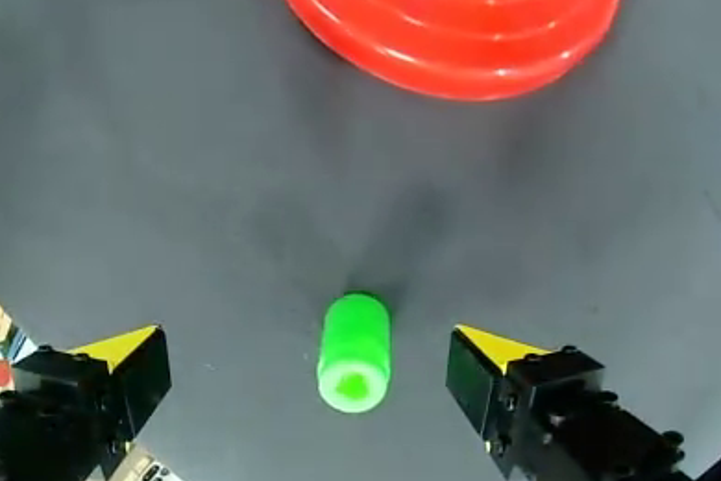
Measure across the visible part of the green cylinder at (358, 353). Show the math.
True size ≈ 2.5 cm
Edge pixels: (318, 353), (391, 353)
Size in the image = 391 − 318 = 73 px
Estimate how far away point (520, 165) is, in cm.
15.1
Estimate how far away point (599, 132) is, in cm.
14.4
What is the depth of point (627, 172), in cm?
14.3
